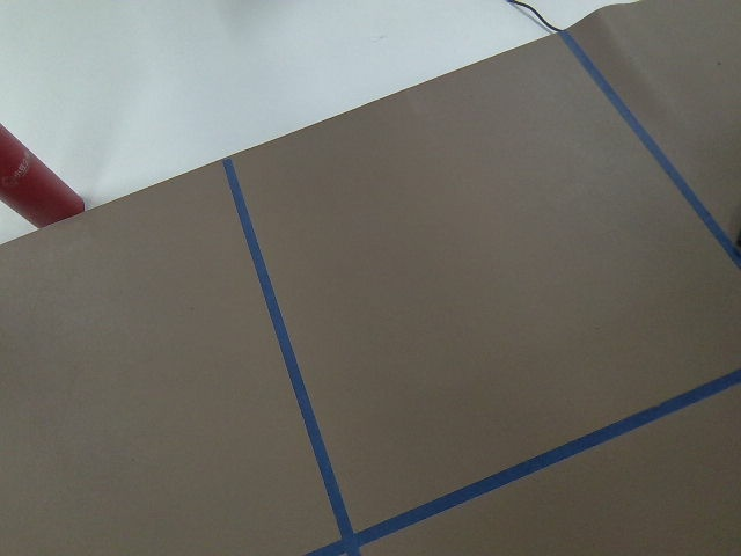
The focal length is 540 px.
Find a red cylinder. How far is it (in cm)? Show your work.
Position in the image: (31, 190)
Endpoints: (8, 204), (44, 165)
Size in the image = sqrt((44 - 8)^2 + (204 - 165)^2) = 53 px
Physical size ≈ 6.0 cm
Depth = focal length * physical size / size in the image = 540 * 6.0 / 53 = 61.1 cm
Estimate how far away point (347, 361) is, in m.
0.480
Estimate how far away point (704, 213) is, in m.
0.498
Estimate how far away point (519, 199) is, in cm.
52.6
